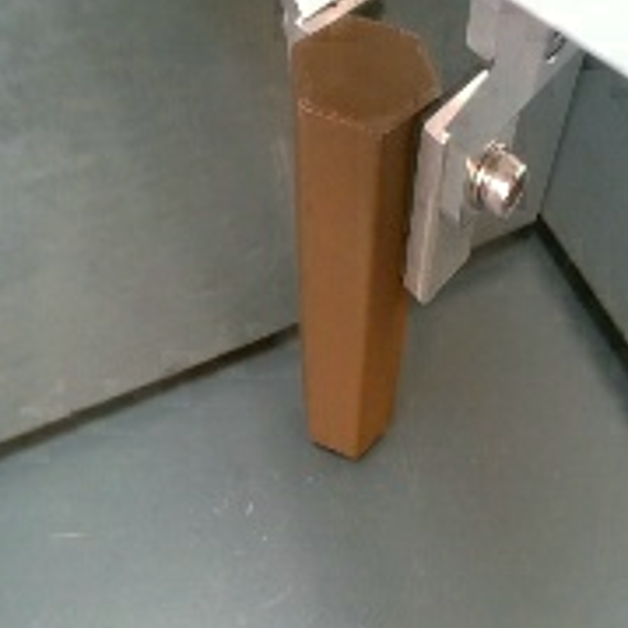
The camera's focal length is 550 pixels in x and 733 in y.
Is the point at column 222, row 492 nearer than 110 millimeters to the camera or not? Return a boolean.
false
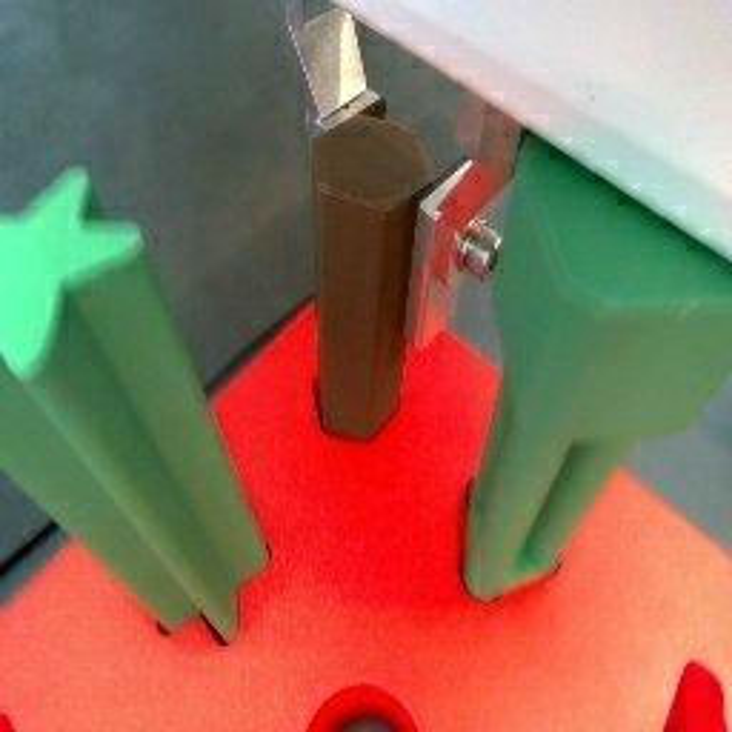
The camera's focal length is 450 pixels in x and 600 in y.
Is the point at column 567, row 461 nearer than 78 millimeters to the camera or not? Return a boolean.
false
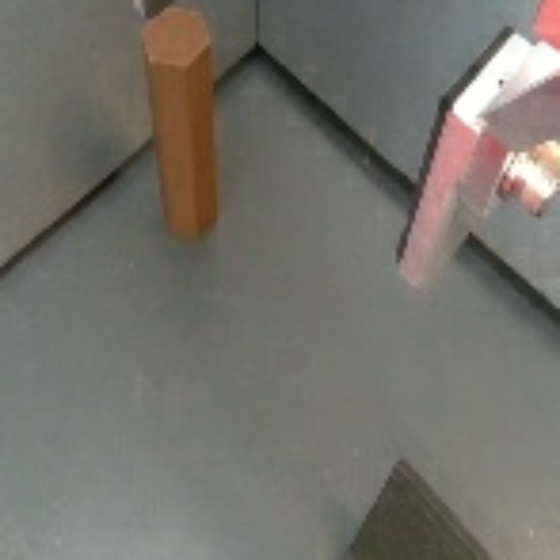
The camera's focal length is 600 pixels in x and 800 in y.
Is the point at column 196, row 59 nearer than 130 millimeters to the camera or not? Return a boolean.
false
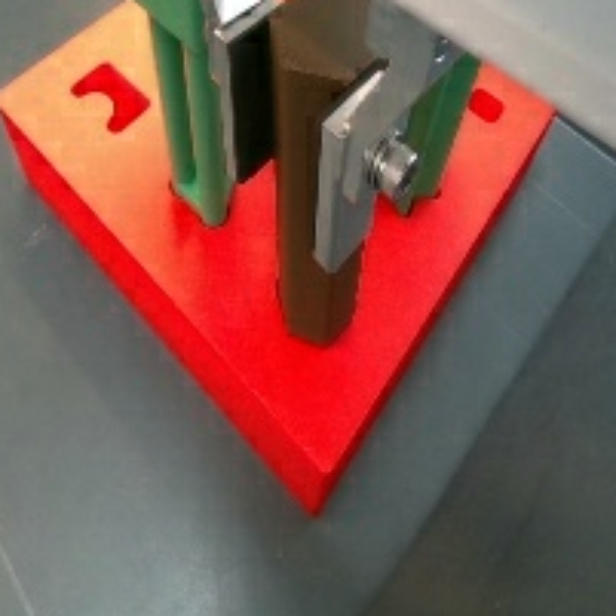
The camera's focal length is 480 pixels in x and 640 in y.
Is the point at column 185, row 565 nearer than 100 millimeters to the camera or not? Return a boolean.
false
